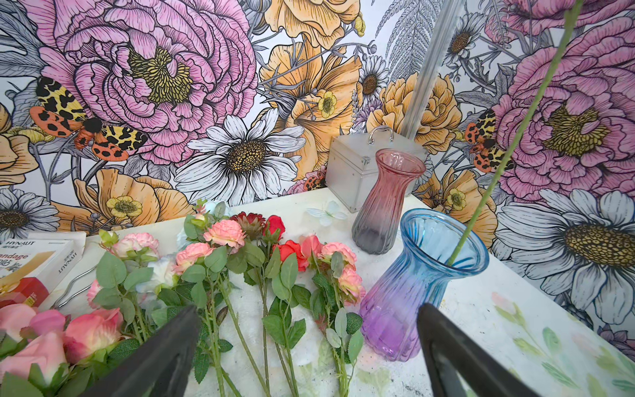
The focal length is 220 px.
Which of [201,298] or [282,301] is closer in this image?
[201,298]

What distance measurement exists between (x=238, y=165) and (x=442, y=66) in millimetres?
669

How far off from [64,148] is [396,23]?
76.9 cm

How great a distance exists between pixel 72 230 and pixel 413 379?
2.293ft

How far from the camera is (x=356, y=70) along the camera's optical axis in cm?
59.9

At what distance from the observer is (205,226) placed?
44.6 centimetres

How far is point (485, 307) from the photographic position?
1.488 feet

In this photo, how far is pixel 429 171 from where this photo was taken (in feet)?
2.55

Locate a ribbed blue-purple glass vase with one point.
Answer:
(412, 291)

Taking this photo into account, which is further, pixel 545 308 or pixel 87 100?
pixel 545 308

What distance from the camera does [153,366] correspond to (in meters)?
0.07

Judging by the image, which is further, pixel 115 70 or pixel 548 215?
pixel 548 215

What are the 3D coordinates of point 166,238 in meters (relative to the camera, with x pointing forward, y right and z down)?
(0.496, -0.320, 0.095)

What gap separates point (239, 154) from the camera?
1.845 feet

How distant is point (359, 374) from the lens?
1.112ft

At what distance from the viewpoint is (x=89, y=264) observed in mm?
422

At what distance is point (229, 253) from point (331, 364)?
9.75 inches

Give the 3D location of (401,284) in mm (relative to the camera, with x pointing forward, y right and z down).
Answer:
(311, 126, 120)
